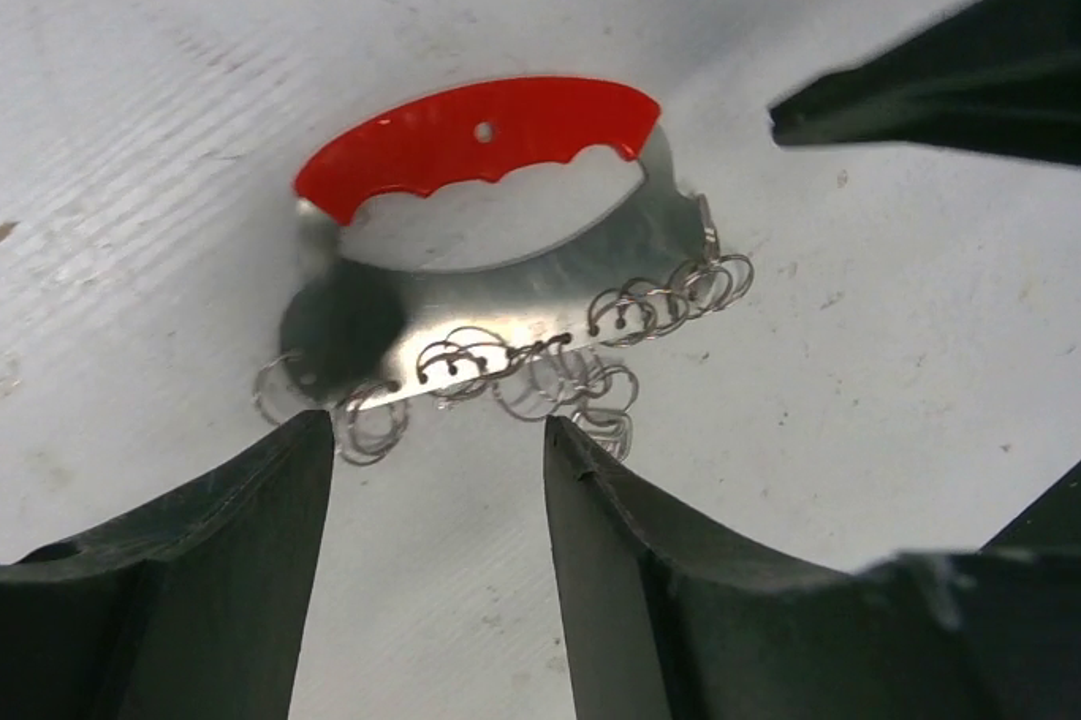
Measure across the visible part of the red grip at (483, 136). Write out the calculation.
Physical size: about 11.7 cm
Edge pixels: (294, 180), (651, 99)
Apparent size = sqrt((651 - 294)^2 + (180 - 99)^2) = 366 px
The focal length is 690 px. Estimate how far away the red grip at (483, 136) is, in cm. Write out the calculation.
Distance from the camera = focal length * physical size / apparent size = 690 * 11.7 / 366 = 22.1 cm
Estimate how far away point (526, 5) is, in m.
0.21
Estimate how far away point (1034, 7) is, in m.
0.12
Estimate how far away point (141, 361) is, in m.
0.20
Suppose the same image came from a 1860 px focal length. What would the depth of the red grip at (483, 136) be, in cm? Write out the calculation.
Distance from the camera = focal length * physical size / apparent size = 1860 * 11.7 / 366 = 59.5 cm
